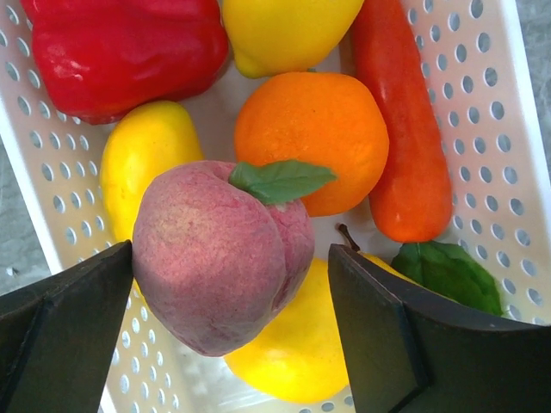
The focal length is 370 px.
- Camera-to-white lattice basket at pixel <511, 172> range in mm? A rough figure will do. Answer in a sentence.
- The camera is 174 mm from the white lattice basket at pixel <511, 172>.
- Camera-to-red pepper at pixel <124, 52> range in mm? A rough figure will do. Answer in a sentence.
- The camera is 158 mm from the red pepper at pixel <124, 52>.
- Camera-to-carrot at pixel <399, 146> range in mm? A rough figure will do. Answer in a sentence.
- The camera is 203 mm from the carrot at pixel <399, 146>.
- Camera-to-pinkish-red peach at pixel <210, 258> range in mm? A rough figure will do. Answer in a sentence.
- The camera is 113 mm from the pinkish-red peach at pixel <210, 258>.
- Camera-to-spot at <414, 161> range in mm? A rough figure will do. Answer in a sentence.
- The camera is 202 mm from the spot at <414, 161>.
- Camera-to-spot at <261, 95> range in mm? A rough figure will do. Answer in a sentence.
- The camera is 174 mm from the spot at <261, 95>.
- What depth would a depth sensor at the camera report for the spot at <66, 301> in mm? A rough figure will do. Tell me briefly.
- Estimated at 90 mm.
